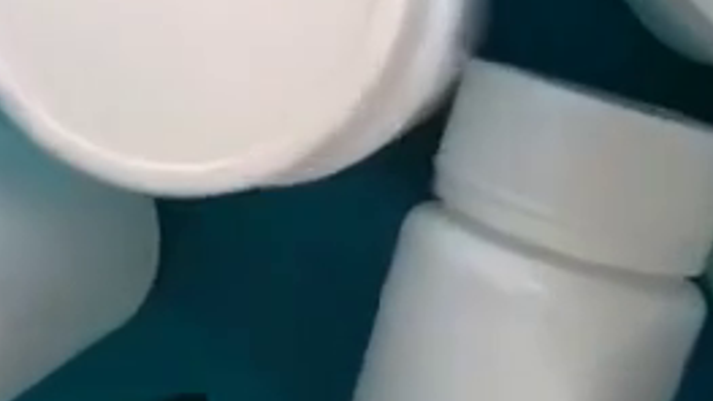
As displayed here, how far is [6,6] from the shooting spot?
0.071m

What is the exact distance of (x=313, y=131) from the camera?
6.9cm

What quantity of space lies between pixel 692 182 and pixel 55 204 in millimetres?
74

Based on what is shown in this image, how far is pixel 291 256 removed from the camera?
145 mm

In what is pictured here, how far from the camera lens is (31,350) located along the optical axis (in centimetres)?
10.5

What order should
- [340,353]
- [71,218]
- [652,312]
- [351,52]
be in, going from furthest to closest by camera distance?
[340,353] → [71,218] → [652,312] → [351,52]

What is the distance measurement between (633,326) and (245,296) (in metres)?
0.076

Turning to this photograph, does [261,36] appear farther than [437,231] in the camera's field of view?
No

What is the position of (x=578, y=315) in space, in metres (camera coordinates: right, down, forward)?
(0.022, 0.011, 0.086)

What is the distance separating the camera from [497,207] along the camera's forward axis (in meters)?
0.090

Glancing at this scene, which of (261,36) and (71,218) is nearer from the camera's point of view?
(261,36)

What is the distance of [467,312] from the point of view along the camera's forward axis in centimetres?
8.9

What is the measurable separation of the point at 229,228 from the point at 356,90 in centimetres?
8.2

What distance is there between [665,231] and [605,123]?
1.3 centimetres

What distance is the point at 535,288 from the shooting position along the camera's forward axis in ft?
0.285

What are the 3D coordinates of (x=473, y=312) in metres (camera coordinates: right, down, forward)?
(0.012, 0.011, 0.089)

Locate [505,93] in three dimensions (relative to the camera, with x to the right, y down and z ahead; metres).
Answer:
(0.015, -0.011, 0.090)

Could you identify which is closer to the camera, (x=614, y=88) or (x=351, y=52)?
(x=351, y=52)

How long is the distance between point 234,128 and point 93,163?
12 mm

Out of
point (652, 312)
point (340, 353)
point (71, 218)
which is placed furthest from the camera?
point (340, 353)

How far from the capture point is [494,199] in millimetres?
90

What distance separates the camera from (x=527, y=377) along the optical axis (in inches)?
3.43
